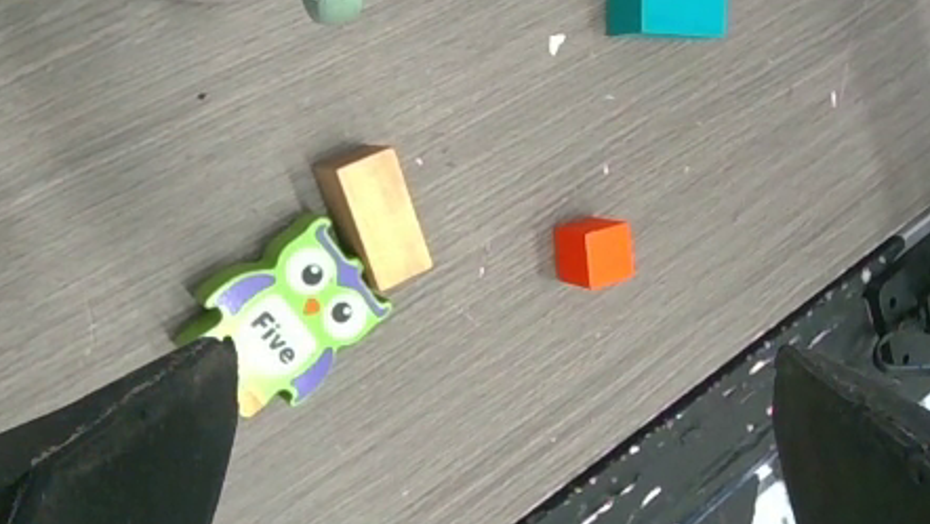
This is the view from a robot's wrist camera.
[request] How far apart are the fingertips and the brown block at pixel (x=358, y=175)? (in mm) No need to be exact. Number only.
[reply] 197
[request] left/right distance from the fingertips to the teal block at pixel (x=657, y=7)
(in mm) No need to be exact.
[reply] right by 63
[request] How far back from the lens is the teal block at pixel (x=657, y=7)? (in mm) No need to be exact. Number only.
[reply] 394
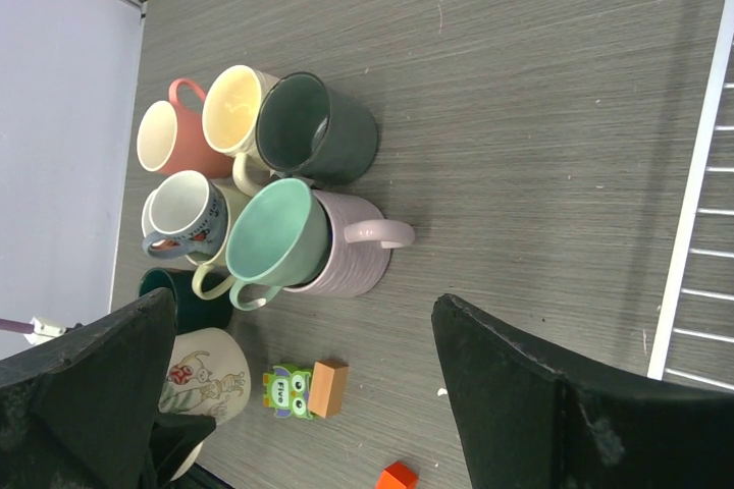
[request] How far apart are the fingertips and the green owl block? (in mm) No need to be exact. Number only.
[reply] 342
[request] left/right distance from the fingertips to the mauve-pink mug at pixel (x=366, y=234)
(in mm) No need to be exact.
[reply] right by 47
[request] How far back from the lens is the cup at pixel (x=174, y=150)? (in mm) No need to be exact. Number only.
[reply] 482
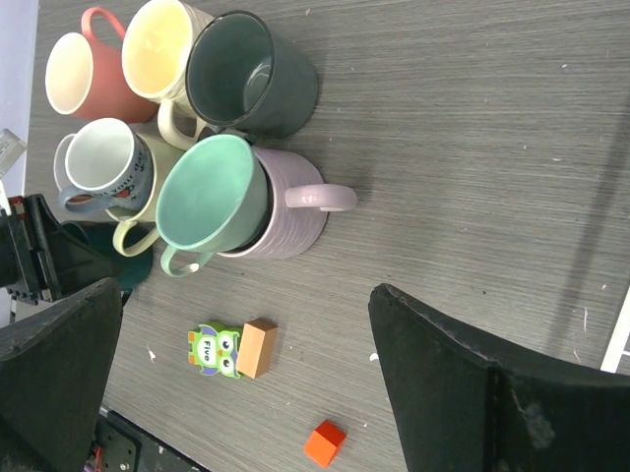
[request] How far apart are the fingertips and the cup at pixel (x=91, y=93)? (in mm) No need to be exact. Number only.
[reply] 350
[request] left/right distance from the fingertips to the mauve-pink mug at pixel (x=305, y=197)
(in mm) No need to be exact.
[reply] right by 43
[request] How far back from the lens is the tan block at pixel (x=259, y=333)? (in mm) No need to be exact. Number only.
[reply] 406
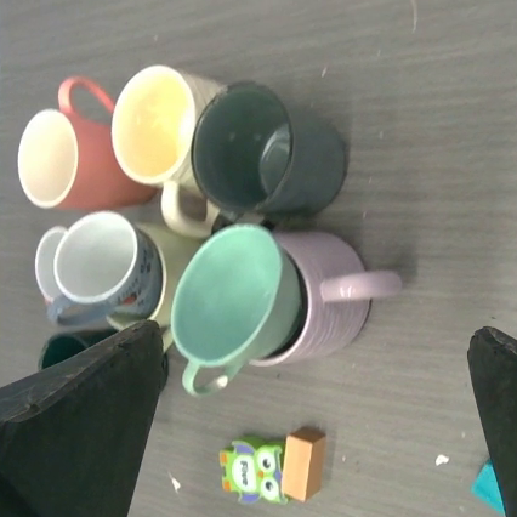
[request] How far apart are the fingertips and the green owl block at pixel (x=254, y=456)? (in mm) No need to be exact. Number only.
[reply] 340
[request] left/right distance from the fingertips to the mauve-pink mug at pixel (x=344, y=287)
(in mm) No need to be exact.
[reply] right by 16
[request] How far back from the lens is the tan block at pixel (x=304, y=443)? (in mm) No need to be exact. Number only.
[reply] 424
